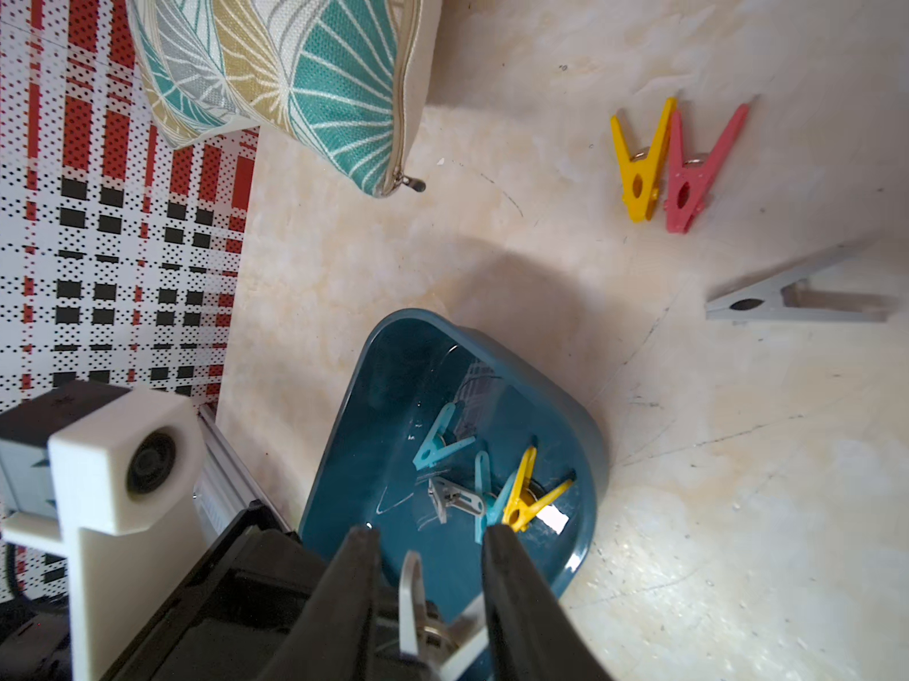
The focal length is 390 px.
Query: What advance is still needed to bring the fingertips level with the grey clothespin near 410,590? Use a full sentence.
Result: Along the gripper's pointing direction, the grey clothespin near 410,590 lies ahead of the fingertips by 9 mm.
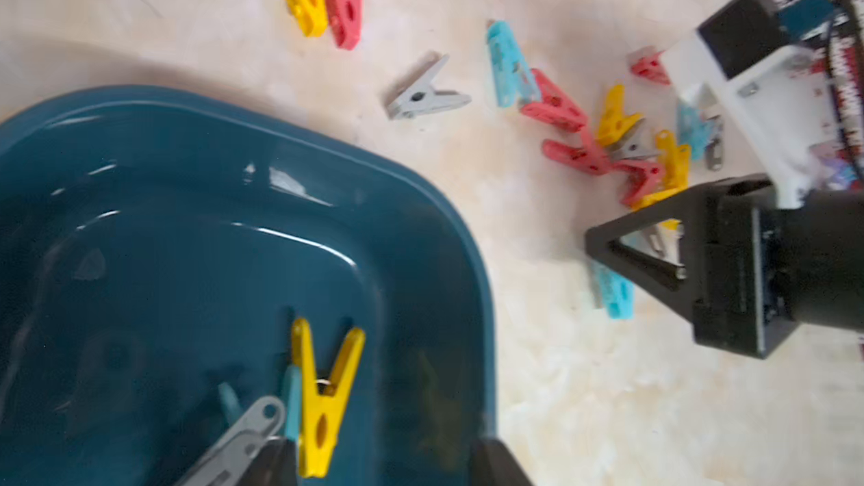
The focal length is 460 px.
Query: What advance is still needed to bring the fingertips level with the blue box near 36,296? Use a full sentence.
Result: Along the gripper's pointing direction, the blue box near 36,296 lies ahead of the fingertips by 62 mm.
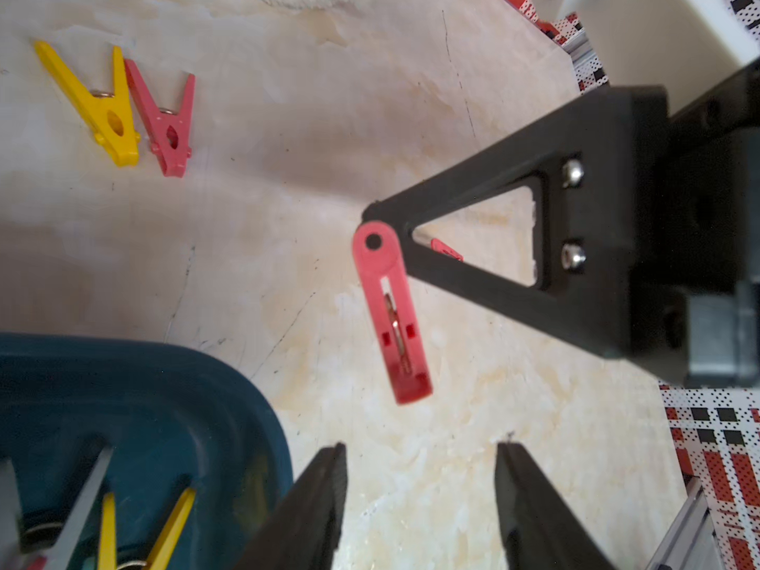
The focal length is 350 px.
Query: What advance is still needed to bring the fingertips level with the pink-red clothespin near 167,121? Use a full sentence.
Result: Along the gripper's pointing direction, the pink-red clothespin near 167,121 lies ahead of the fingertips by 122 mm.
